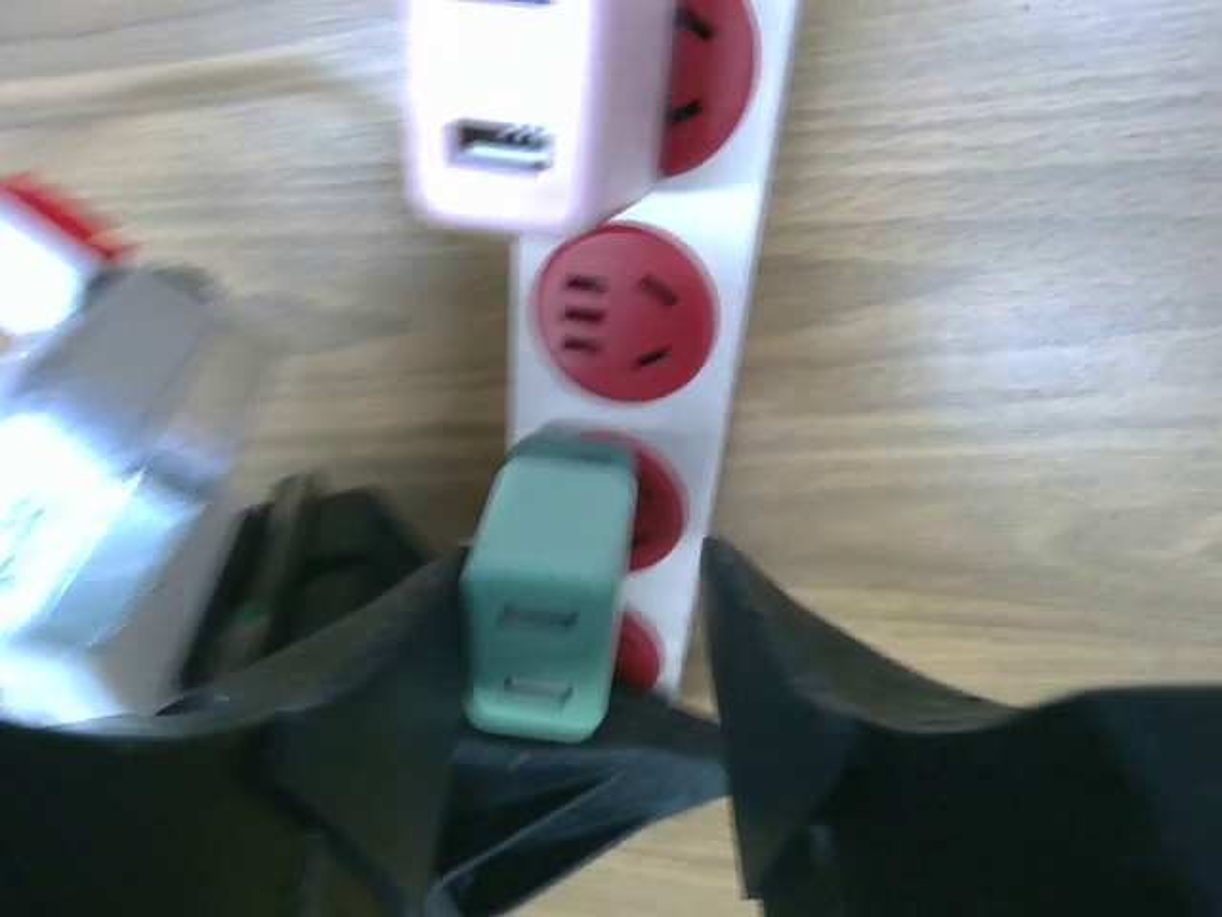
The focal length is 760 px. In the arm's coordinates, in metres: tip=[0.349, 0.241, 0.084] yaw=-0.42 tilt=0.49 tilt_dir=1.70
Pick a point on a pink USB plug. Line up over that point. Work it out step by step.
Pink USB plug: pixel (537, 96)
Where the gripper would land: (649, 451)
Gap right in the picture ≈ 0.005 m (measured parallel to the ground, though from here the point appears left of the landing spot)
Gap up in the picture ≈ 0.083 m
Picture right, in the arm's axes = (cos(yaw), sin(yaw)) = (cos(-0.42), sin(-0.42)) = (0.913, -0.408)
Picture up, in the arm's axes = (-sin(yaw), cos(yaw)) = (0.408, 0.913)
Move = gap right · picture right + gap up · picture up = 0.005 · (0.913, -0.408) + 0.083 · (0.408, 0.913) = (0.038, 0.074) m
New position = tip + move = (0.349, 0.241) + (0.038, 0.074) = (0.387, 0.315) m
Length of the move = √(0.038² + 0.074²) = 0.083 m
Lined up before moving (within 0.02 m)? 0.083 ≥ 0.02, so no
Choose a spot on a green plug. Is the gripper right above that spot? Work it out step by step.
Green plug: pixel (554, 539)
Where the gripper would land: (649, 451)
Gap right in the picture ≈ 0.000 m
Gap up in the picture ≈ 0.015 m (measured parallel to the ground, though from here the point appears below the landing spot)
Picture right, in the arm's axes = (cos(yaw), sin(yaw)) = (cos(-0.42), sin(-0.42)) = (0.913, -0.408)
Picture up, in the arm's axes = (-sin(yaw), cos(yaw)) = (0.408, 0.913)
Move = gap right · picture right + gap up · picture up = 0.000 · (0.913, -0.408) + 0.015 · (0.408, 0.913) = (0.006, 0.014) m
New position = tip + move = (0.349, 0.241) + (0.006, 0.014) = (0.355, 0.255) m
Length of the move = √(0.006² + 0.014²) = 0.015 m
Lined up (within 0.02 m)? 0.015 < 0.02, so yes
